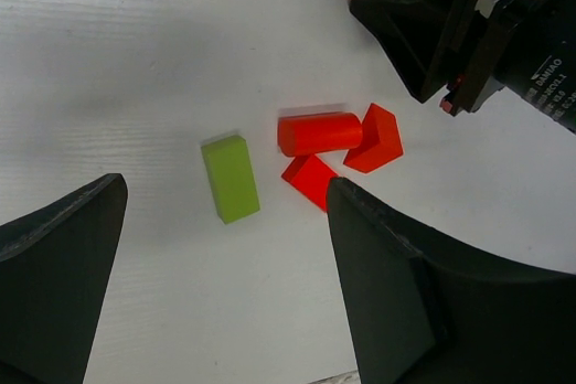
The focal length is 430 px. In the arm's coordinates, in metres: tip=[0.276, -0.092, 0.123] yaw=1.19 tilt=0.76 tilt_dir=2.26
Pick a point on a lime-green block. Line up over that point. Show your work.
Lime-green block: pixel (227, 161)
Going straight down, the gripper lands at: (152, 124)
Gap right in the image ≈ 0.041 m
Gap up in the image ≈ -0.024 m
Image right, in the arm's axes = (cos(yaw), sin(yaw)) = (cos(1.19), sin(1.19)) = (0.372, 0.928)
Image up, in the arm's axes = (-sin(yaw), cos(yaw)) = (-0.928, 0.372)
Move = gap right × image right + gap up × image up = 0.041 × (0.372, 0.928) + (-0.024) × (-0.928, 0.372) = (0.038, 0.029) m
Goal = tip + move = (0.276, -0.092) + (0.038, 0.029) = (0.314, -0.063) m
Length of the move = √(0.038² + 0.029²) = 0.048 m
Lined up before the move (within 0.02 m)? 0.048 ≥ 0.02, so no
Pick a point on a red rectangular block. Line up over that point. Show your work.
Red rectangular block: pixel (308, 173)
Going straight down, the gripper lands at: (152, 124)
Gap right in the image ≈ 0.097 m
Gap up in the image ≈ -0.039 m
Image right, in the arm's axes = (cos(yaw), sin(yaw)) = (cos(1.19), sin(1.19)) = (0.372, 0.928)
Image up, in the arm's axes = (-sin(yaw), cos(yaw)) = (-0.928, 0.372)
Move = gap right × image right + gap up × image up = 0.097 × (0.372, 0.928) + (-0.039) × (-0.928, 0.372) = (0.072, 0.076) m
Goal = tip + move = (0.276, -0.092) + (0.072, 0.076) = (0.348, -0.016) m
Length of the move = √(0.072² + 0.076²) = 0.105 m
Lined up before the move (within 0.02 m)? 0.105 ≥ 0.02, so no
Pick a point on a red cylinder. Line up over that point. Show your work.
Red cylinder: pixel (316, 134)
Going straight down, the gripper lands at: (152, 124)
Gap right in the image ≈ 0.096 m
Gap up in the image ≈ -0.010 m
Image right, in the arm's axes = (cos(yaw), sin(yaw)) = (cos(1.19), sin(1.19)) = (0.372, 0.928)
Image up, in the arm's axes = (-sin(yaw), cos(yaw)) = (-0.928, 0.372)
Move = gap right × image right + gap up × image up = 0.096 × (0.372, 0.928) + (-0.010) × (-0.928, 0.372) = (0.045, 0.085) m
Goal = tip + move = (0.276, -0.092) + (0.045, 0.085) = (0.321, -0.007) m
Length of the move = √(0.045² + 0.085²) = 0.096 m
Lined up before the move (within 0.02 m)? 0.096 ≥ 0.02, so no
